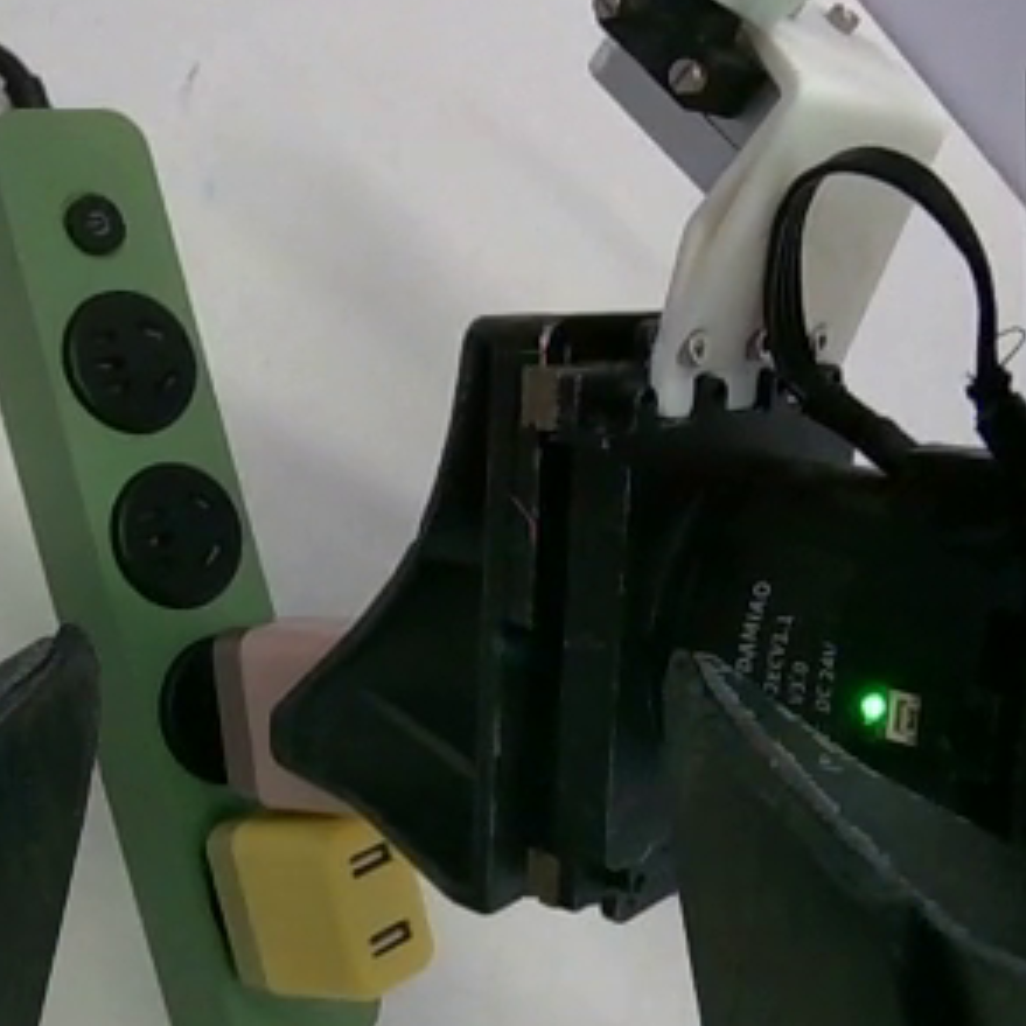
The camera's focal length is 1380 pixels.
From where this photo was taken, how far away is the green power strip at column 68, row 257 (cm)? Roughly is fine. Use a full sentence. Looking through the camera, the green power strip at column 68, row 257 is about 34 cm away.
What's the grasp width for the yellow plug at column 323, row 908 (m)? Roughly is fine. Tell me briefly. The yellow plug at column 323, row 908 measures 0.05 m across.
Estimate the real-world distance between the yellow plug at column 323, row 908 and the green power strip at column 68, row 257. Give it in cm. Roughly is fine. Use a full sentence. From the yellow plug at column 323, row 908 to the green power strip at column 68, row 257 it is 17 cm.
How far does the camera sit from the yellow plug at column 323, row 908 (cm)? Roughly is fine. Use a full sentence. The yellow plug at column 323, row 908 has a depth from the camera of 30 cm.
